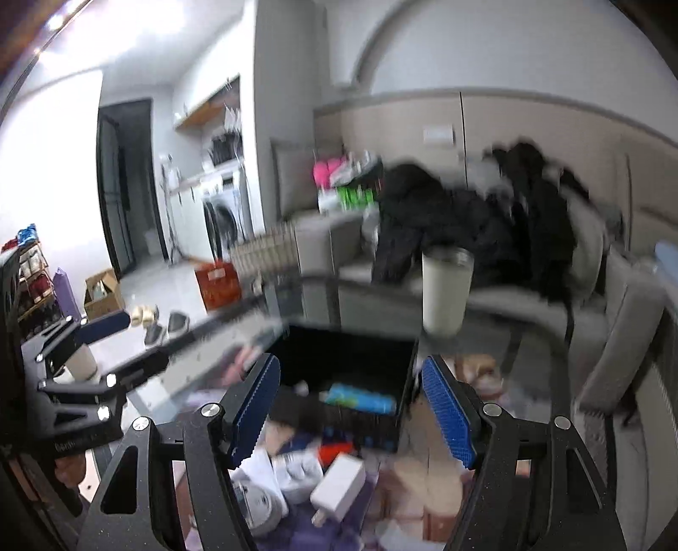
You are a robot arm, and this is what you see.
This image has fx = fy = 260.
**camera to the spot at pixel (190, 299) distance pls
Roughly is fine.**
~1.6 m

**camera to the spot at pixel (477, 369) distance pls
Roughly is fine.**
~0.3 m

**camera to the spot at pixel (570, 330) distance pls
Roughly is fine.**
~0.5 m

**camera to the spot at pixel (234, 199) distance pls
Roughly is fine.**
~1.4 m

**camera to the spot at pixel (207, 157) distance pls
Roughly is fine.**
~2.4 m

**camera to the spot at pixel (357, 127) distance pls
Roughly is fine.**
~1.4 m

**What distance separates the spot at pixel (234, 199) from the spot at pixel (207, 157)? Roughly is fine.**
~1.7 m

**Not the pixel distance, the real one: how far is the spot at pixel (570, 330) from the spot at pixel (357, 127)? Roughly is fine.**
~1.6 m

